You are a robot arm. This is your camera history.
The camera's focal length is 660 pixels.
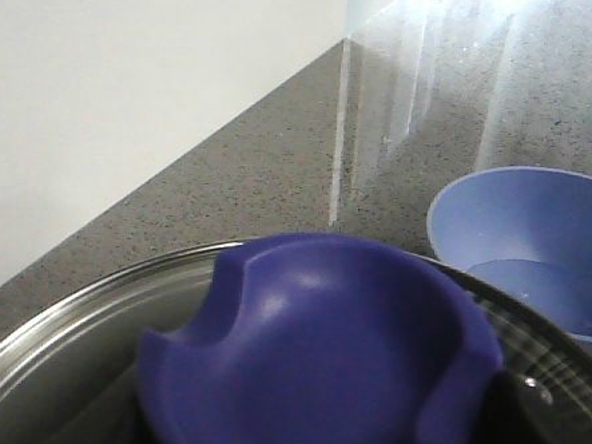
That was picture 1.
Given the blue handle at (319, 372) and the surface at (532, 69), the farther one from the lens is the surface at (532, 69).
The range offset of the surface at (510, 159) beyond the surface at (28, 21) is 178 millimetres.
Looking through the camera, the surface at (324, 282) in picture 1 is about 132 millimetres away.
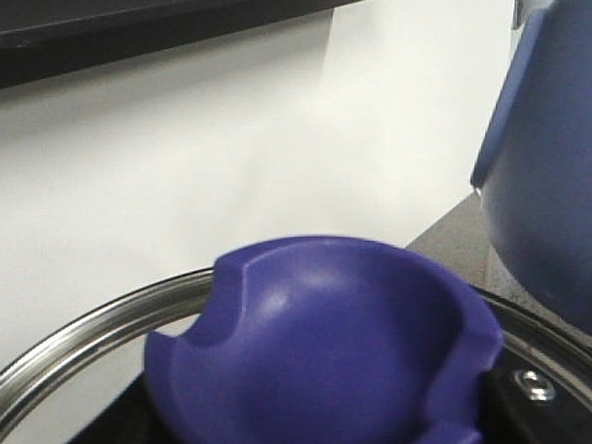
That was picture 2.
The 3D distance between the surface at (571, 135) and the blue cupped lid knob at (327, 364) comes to 140 millimetres.
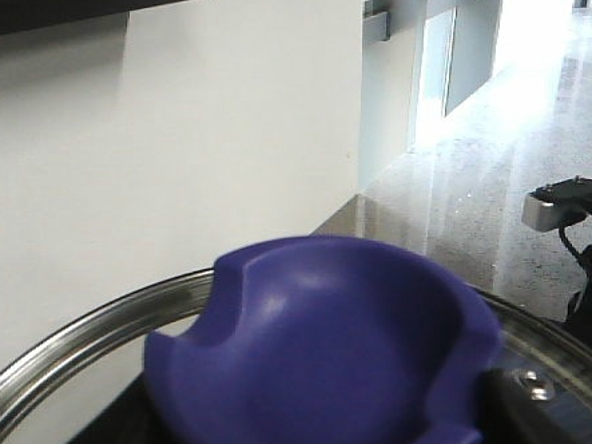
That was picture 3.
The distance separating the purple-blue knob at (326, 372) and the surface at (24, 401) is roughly 88 millimetres.
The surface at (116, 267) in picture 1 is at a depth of 409 millimetres.
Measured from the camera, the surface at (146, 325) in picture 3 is 196 millimetres away.
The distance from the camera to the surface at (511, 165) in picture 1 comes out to 528 millimetres.
